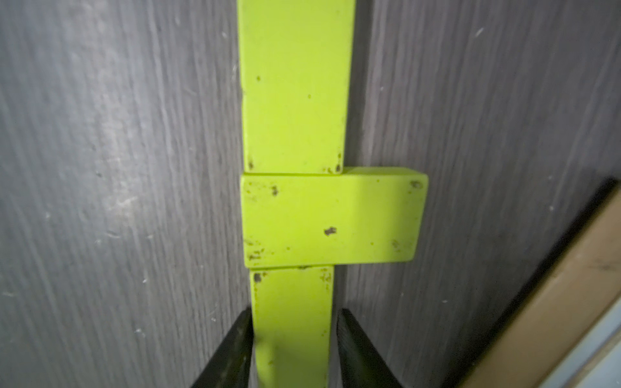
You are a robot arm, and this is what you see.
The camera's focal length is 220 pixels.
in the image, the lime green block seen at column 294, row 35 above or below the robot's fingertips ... above
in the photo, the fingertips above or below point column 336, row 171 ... below
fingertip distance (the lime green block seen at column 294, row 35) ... 9.7 cm
